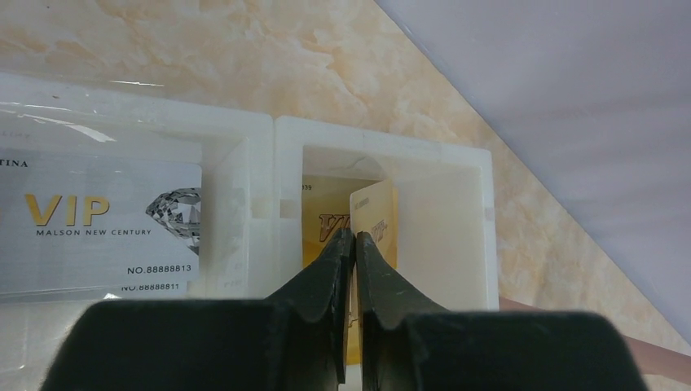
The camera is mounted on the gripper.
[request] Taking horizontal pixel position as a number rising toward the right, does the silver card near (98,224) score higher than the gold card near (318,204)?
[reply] no
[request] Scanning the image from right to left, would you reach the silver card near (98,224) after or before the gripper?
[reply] after
